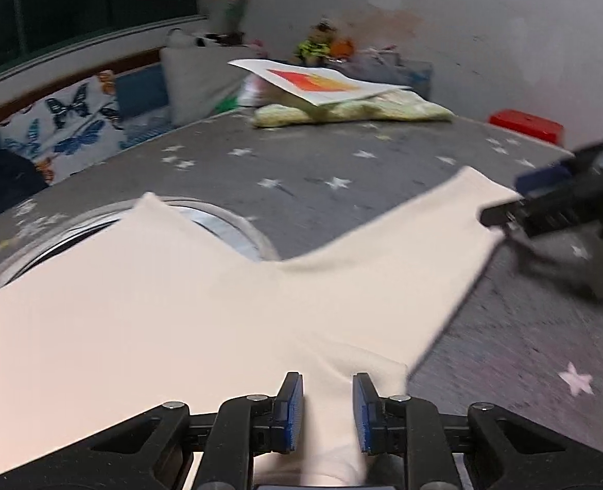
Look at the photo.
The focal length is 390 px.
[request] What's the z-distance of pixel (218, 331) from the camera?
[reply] 8.5 in
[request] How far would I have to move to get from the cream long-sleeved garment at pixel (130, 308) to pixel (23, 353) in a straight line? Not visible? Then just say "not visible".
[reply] 3.5 in
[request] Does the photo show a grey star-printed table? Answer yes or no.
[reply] Yes
